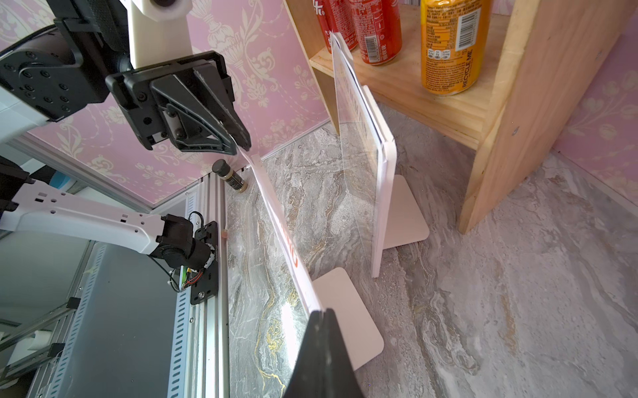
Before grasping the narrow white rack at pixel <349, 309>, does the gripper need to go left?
No.

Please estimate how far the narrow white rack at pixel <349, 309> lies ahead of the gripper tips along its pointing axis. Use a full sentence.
Counting only the direction the gripper points, the narrow white rack at pixel <349, 309> is ahead of the jaw tips by 8.3 inches.

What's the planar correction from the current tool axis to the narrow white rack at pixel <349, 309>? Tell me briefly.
Shift 2.0 inches right and 10.3 inches down.

